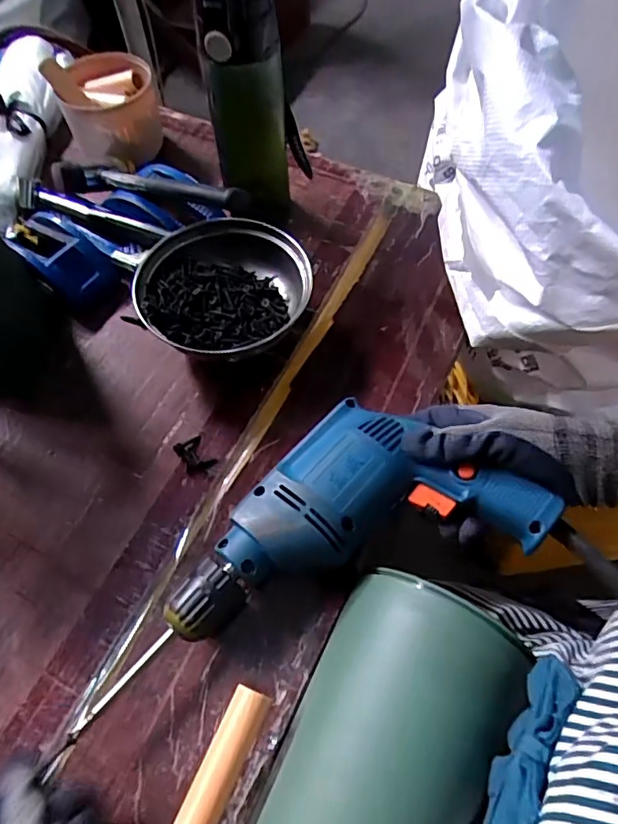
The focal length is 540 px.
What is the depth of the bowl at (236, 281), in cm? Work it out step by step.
Edges: (131, 288), (313, 288)
Physical size ≈ 16.9 cm
Size in pixels = 313 − 131 = 182 px
Depth = focal length × physical size ÷ size in pixels = 540 × 16.9 ÷ 182 = 50.1 cm
